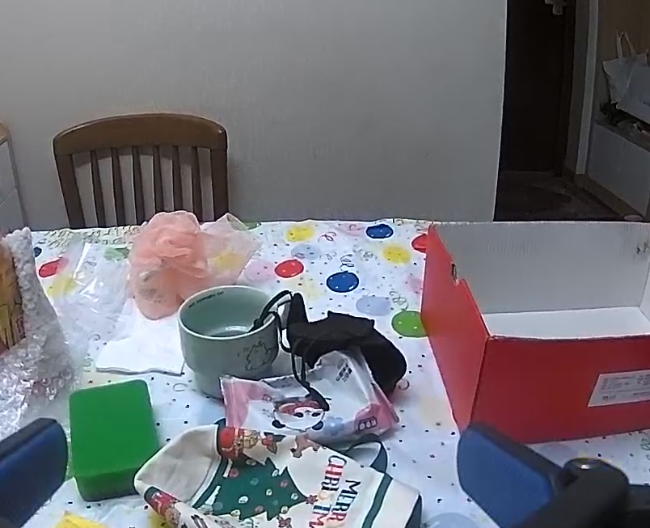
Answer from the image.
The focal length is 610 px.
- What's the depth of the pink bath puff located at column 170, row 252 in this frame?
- 585 mm.
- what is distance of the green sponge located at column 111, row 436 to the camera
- 413 mm.
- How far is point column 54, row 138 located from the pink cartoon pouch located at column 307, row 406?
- 1141 mm.
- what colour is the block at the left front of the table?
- green
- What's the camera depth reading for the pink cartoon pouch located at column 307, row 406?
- 456 mm.
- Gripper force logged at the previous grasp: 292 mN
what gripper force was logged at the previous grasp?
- 292 mN
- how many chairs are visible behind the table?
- one
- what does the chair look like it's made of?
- It looks like it's made of wood.
